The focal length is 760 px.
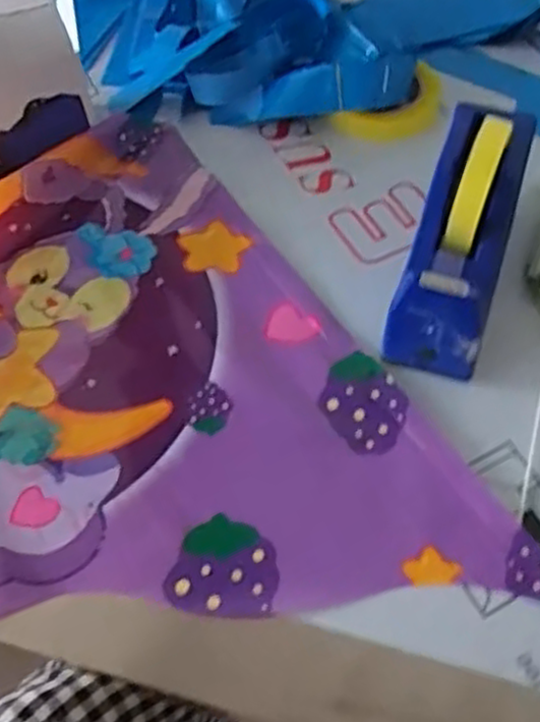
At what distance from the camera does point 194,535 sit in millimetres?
508

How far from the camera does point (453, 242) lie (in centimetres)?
54.1

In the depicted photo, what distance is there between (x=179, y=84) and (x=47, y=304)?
0.266 meters

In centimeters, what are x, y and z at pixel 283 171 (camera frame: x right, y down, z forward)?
(1.3, -17.7, 71.4)

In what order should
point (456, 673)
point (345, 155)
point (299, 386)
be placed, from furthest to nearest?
point (345, 155) → point (299, 386) → point (456, 673)

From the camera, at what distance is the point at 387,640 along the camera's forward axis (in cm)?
46.6

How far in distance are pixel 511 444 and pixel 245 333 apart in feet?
0.720

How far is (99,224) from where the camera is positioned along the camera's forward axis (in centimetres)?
67.7

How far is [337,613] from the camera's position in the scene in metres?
0.479

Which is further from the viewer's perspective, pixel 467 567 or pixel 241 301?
pixel 241 301

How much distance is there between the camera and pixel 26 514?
0.527m

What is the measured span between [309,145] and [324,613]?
0.438 metres

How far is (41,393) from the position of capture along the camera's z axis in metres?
0.580

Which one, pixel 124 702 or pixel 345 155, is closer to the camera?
pixel 124 702

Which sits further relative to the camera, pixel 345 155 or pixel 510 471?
pixel 345 155

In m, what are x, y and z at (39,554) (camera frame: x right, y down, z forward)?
(-0.153, 0.128, 0.511)

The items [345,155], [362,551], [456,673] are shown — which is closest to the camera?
[456,673]

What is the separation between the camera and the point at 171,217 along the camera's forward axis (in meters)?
0.672

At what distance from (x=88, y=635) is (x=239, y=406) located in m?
0.188

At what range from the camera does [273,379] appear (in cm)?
57.9

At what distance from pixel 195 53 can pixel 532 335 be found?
419 millimetres

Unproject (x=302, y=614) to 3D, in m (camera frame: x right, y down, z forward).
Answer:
(0.021, 0.162, 0.482)

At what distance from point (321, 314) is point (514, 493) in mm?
203
